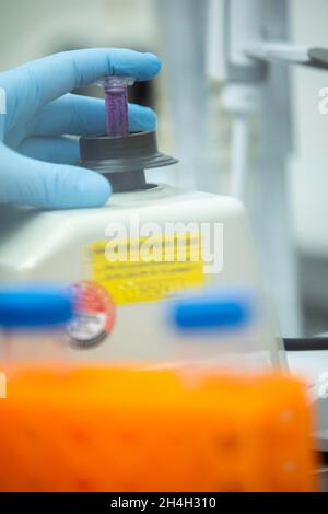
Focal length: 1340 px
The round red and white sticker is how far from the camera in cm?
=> Roughly 62.6 centimeters from the viewpoint.
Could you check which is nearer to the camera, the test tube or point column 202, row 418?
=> I'd say point column 202, row 418.
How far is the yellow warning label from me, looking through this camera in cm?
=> I'd estimate 64.6 centimeters.
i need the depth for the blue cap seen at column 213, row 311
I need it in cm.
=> I'd estimate 54.1 centimeters.
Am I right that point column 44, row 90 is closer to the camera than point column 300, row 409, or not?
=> no
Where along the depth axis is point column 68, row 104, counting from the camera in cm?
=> About 79.1 centimeters from the camera.
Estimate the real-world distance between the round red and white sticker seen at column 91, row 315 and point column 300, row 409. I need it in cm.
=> ~14.2 centimeters
